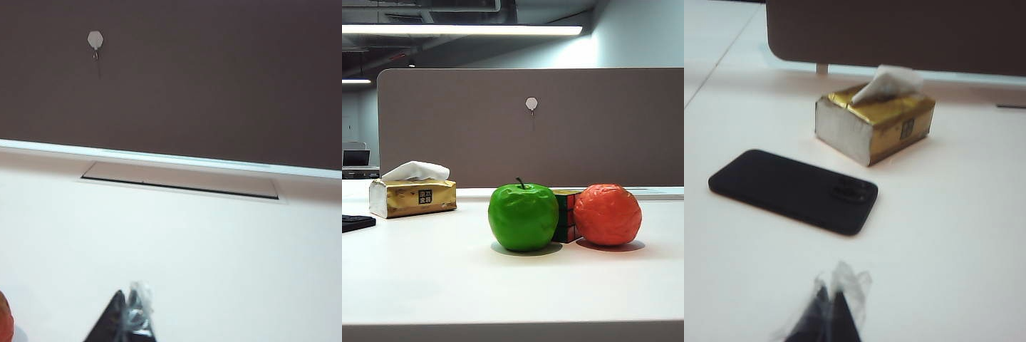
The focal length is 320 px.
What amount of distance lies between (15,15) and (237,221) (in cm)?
58.4

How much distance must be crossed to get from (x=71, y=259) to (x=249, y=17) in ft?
1.678

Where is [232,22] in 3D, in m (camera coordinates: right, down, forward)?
(0.113, -0.273, 0.604)

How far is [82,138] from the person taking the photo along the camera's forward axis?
72.6cm

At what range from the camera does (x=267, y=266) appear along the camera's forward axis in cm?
40.6

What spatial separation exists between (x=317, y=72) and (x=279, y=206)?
26.9 centimetres

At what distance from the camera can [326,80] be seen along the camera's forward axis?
0.625 m

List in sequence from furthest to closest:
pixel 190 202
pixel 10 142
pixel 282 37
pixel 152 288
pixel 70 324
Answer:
1. pixel 10 142
2. pixel 282 37
3. pixel 190 202
4. pixel 152 288
5. pixel 70 324

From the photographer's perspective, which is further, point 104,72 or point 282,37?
point 104,72

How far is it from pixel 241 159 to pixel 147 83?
0.846 feet

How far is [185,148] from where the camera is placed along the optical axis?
709mm

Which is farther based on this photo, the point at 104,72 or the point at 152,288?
the point at 104,72

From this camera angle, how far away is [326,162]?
2.254 feet

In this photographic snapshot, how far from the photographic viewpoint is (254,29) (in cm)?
60.3

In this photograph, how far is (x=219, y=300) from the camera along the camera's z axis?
34.5 centimetres

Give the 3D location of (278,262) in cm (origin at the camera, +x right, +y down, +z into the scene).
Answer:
(13.6, 11.5, 41.6)

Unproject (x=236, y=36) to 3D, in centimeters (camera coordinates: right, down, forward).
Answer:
(12.3, -25.2, 61.1)

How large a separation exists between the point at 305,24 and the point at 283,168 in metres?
0.284

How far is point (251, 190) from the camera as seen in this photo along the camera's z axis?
61.4 centimetres

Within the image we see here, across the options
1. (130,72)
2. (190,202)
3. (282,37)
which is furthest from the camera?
(130,72)

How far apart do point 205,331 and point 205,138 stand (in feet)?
1.465

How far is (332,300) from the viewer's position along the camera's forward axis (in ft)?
1.172
